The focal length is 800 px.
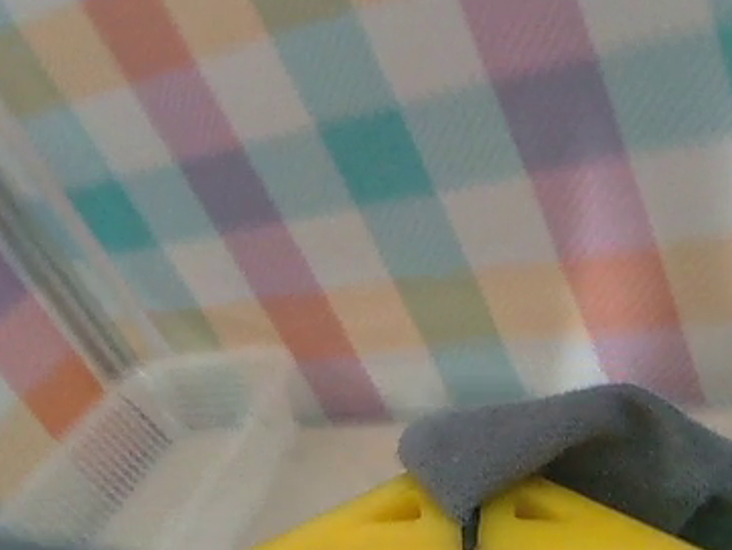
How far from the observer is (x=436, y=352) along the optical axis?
821 millimetres

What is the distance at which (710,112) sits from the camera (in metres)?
0.554

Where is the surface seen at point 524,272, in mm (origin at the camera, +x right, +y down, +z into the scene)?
(144, -2, 714)

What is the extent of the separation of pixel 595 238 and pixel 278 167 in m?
0.301

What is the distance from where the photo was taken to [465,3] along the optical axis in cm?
58.1

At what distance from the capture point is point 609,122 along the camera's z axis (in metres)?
0.592

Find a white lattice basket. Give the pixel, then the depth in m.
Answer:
(163, 453), 1.018 m

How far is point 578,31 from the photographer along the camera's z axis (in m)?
0.558

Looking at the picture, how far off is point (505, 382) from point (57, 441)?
0.531 meters

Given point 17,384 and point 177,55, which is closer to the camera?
point 177,55

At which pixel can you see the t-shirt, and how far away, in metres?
[670, 463], 0.098 metres

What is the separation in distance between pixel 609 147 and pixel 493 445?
1.834 feet

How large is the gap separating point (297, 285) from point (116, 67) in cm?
27.5

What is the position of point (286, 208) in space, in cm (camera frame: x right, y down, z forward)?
(-7.6, -6.6, 78.7)

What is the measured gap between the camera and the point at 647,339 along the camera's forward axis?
70.1 centimetres

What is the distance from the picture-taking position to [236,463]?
2.649ft

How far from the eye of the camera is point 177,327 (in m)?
0.976

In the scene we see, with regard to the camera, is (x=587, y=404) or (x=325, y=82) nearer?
(x=587, y=404)

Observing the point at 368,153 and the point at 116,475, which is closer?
the point at 368,153
